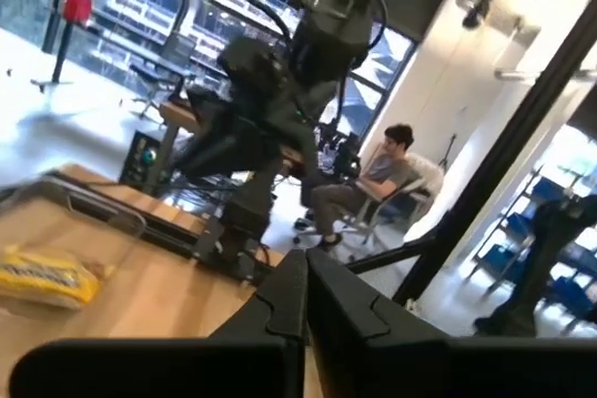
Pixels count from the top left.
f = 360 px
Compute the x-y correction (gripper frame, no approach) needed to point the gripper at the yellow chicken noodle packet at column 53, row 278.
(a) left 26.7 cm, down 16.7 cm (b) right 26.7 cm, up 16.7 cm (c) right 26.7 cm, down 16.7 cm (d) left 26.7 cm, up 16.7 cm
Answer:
a
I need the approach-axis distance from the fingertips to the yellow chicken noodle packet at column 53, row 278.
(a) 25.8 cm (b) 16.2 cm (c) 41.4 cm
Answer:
a
